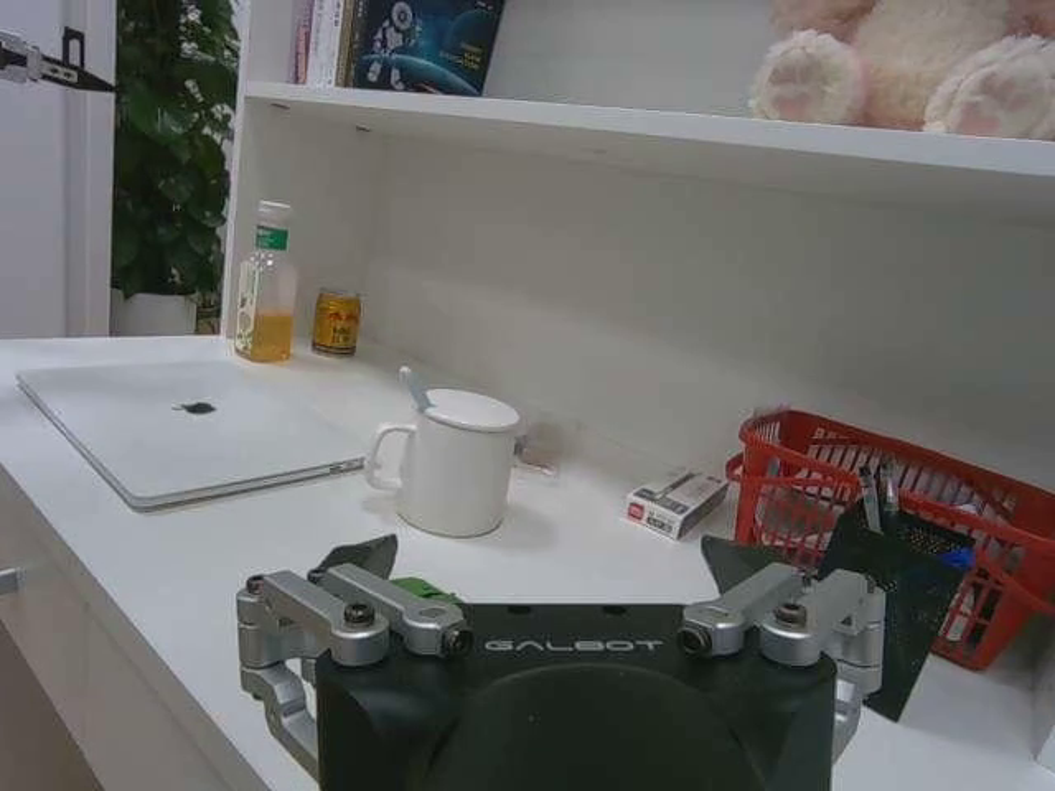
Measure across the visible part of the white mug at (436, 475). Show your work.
Physical size ≈ 11.5 cm
Endpoints: (428, 530), (451, 391)
Size in the image = √((451 − 428)² + (530 − 391)²) = 141 px
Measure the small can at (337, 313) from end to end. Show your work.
Physical size ≈ 9.5 cm
Endpoints: (332, 355), (341, 290)
Size in the image = √((341 − 332)² + (355 − 290)²) = 66 px
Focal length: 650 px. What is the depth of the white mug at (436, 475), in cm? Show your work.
Distance = focal length × physical size / size in the image = 650 × 11.5 / 141 = 53.0 cm
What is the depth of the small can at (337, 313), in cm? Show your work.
Distance = focal length × physical size / size in the image = 650 × 9.5 / 66 = 93.6 cm
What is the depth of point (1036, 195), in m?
0.415
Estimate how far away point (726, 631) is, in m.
0.118
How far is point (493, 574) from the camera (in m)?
0.470
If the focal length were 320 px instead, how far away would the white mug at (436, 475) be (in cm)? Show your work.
Distance = focal length × physical size / size in the image = 320 × 11.5 / 141 = 26.1 cm
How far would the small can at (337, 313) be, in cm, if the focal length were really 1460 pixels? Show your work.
Distance = focal length × physical size / size in the image = 1460 × 9.5 / 66 = 210.2 cm
